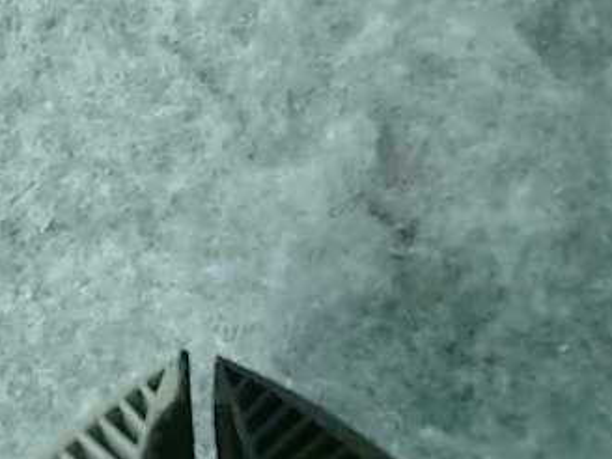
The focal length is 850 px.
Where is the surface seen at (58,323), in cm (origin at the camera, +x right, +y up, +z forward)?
(-4.7, -1.8, 16.0)

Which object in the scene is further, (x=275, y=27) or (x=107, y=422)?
(x=275, y=27)

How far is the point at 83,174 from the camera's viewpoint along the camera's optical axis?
162 millimetres

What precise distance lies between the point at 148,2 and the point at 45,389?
7.7 centimetres

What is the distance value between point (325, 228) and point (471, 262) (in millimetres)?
26

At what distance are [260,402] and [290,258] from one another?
41 mm

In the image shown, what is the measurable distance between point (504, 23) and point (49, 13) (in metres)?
0.088

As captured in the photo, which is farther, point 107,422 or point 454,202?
point 454,202

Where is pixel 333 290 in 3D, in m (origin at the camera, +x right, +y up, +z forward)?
(0.005, -0.011, 0.150)

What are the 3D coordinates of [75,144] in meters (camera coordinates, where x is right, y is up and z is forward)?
(-0.045, 0.017, 0.163)

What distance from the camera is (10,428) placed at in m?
0.160

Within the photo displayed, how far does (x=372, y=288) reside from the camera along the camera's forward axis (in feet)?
0.487

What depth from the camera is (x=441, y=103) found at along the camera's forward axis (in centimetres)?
14.9

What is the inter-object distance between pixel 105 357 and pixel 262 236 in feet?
0.124

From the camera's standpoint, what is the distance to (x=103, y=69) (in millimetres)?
164

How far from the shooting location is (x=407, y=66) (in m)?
0.151

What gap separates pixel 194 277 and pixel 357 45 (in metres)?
0.051

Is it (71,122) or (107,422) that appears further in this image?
(71,122)

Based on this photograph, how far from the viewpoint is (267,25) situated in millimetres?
156

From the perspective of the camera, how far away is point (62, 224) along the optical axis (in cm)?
16.2

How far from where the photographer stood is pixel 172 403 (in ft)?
0.366
